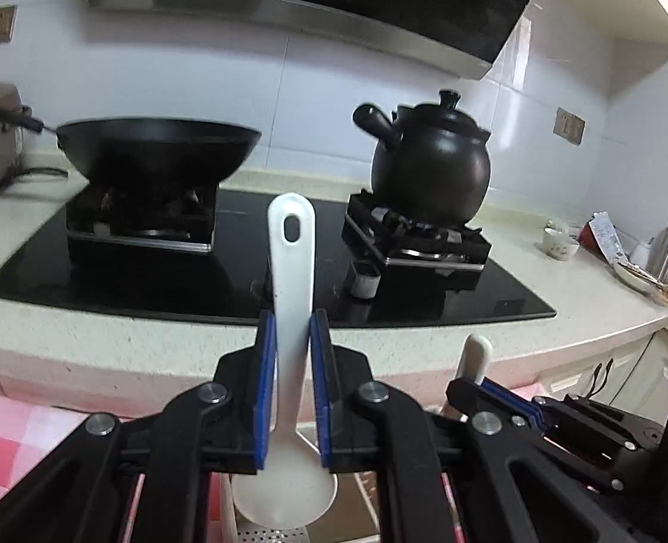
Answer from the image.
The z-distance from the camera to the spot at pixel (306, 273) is 11.2 cm.
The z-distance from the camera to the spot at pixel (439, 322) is 44.4 cm.
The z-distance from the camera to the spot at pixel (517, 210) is 108.4 cm.
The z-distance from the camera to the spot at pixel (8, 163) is 46.4 cm.
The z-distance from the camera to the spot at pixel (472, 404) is 17.7 cm.
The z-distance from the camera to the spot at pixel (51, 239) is 38.2 cm.
